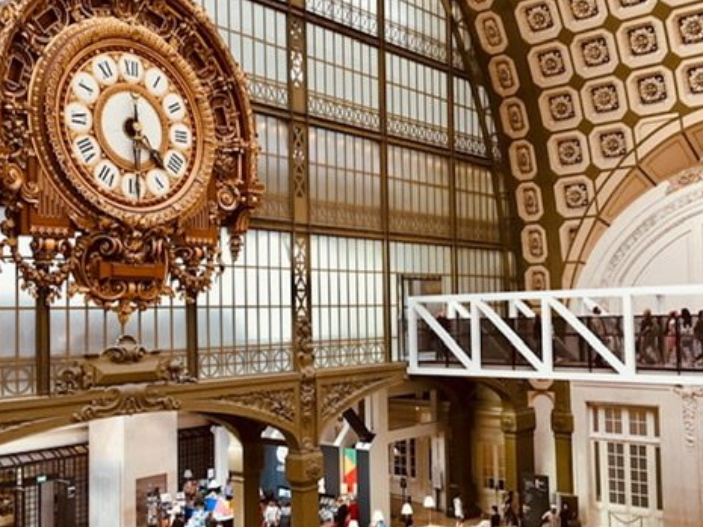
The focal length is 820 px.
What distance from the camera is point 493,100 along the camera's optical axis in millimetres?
22175

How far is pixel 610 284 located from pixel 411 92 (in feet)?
23.8

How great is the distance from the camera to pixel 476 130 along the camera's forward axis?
21893mm

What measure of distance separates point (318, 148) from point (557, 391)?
10.0 metres

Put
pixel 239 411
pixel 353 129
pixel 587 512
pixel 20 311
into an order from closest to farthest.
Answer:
pixel 20 311, pixel 239 411, pixel 353 129, pixel 587 512

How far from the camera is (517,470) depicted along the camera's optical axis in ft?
71.2

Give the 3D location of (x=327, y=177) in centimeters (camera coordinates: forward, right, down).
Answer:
(1701, -50, -178)

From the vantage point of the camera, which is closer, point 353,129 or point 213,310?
point 213,310

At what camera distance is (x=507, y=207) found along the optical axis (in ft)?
74.2

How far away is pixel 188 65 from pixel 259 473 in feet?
27.0

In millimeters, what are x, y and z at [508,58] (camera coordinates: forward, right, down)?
(21394, 4051, -5296)

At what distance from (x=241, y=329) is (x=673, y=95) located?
12.2m

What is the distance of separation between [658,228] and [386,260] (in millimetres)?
7463

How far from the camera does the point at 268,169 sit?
51.4 feet

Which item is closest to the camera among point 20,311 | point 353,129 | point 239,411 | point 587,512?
point 20,311

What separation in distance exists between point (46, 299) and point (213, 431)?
15.7m

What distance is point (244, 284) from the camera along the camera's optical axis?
15199 millimetres

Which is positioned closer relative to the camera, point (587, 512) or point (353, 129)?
point (353, 129)

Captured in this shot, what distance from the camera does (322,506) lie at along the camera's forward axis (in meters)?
23.0

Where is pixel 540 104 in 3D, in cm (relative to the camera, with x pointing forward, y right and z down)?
(2179, 497, -417)

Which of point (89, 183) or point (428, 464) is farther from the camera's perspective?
point (428, 464)

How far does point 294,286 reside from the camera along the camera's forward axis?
16091 millimetres

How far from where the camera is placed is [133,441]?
69.5 ft
